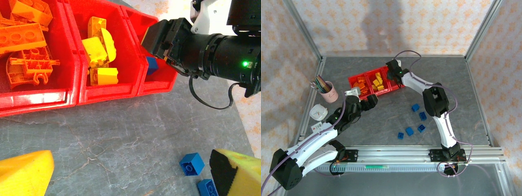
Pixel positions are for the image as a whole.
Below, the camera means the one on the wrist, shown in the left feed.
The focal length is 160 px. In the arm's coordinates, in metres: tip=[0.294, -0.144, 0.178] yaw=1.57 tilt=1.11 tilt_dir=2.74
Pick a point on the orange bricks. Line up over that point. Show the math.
Orange bricks: pixel (24, 41)
Going straight down, the gripper lands at: (54, 175)
Gap right in the image ≈ -0.083 m
Gap up in the image ≈ 0.150 m
Image right, in the arm's axes = (cos(yaw), sin(yaw)) = (cos(1.57), sin(1.57)) = (0.001, 1.000)
Image up, in the arm's axes = (-sin(yaw), cos(yaw)) = (-1.000, 0.001)
Move = gap right × image right + gap up × image up = -0.083 × (0.001, 1.000) + 0.150 × (-1.000, 0.001) = (-0.150, -0.083) m
New position = tip + move = (0.294, -0.144) + (-0.150, -0.083) = (0.144, -0.227) m
Length of the move = √((-0.150)² + (-0.083)²) = 0.171 m
Lined up to begin with (within 0.02 m)? 0.171 ≥ 0.02, so no
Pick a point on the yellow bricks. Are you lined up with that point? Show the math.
Yellow bricks: pixel (98, 51)
Going straight down, the gripper lands at: (54, 175)
Gap right in the image ≈ 0.016 m
Gap up in the image ≈ 0.189 m
Image right, in the arm's axes = (cos(yaw), sin(yaw)) = (cos(1.57), sin(1.57)) = (0.001, 1.000)
Image up, in the arm's axes = (-sin(yaw), cos(yaw)) = (-1.000, 0.001)
Move = gap right × image right + gap up × image up = 0.016 × (0.001, 1.000) + 0.189 × (-1.000, 0.001) = (-0.189, 0.016) m
New position = tip + move = (0.294, -0.144) + (-0.189, 0.016) = (0.105, -0.128) m
Length of the move = √((-0.189)² + 0.016²) = 0.190 m
Lined up (within 0.02 m)? 0.190 ≥ 0.02, so no
